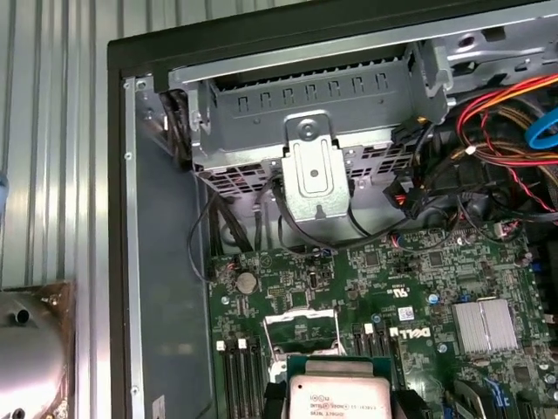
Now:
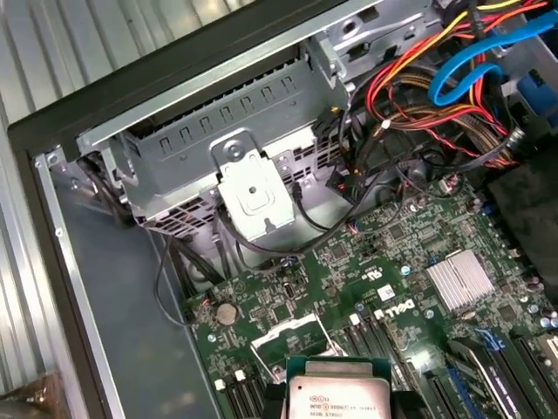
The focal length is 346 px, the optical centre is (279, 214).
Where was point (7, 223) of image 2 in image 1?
[69, 131]
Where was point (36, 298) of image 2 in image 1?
[73, 210]
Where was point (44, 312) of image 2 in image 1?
[77, 225]
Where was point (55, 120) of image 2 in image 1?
[155, 46]
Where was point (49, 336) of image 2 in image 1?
[75, 249]
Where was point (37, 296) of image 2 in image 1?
[75, 208]
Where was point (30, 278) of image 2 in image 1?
[73, 190]
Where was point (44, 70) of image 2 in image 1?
out of view
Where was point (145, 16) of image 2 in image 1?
out of view
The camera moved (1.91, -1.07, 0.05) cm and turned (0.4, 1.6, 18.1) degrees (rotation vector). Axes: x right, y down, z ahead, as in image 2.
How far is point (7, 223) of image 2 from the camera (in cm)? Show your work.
Match in image 1: (69, 131)
Lens distortion: small
Corrected for the turn = (69, 131) rotated by (-0.4, -1.6, -18.1) degrees = (40, 204)
Parallax in x = 40 - 7 = 33 px
Pixels from centre = 40 - 279 = -239 px
Depth = (focal length * move right - pixels from centre * move ahead) / parallax = (346 * 1.91 - (-239) * 0.05) / 33 = (660.86 - (-11.95)) / 33 = 672.81 / 33 = 20.4 cm
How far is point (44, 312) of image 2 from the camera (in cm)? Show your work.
Match in image 1: (77, 225)
Lens distortion: small
Corrected for the turn = (77, 225) rotated by (-0.4, -1.6, -18.1) degrees = (78, 292)
Parallax in x = 78 - 44 = 34 px
Pixels from centre = 78 - 279 = -201 px
Depth = (focal length * move right - pixels from centre * move ahead) / parallax = (346 * 1.91 - (-201) * 0.05) / 34 = (660.86 - (-10.05)) / 34 = 670.91 / 34 = 19.7 cm
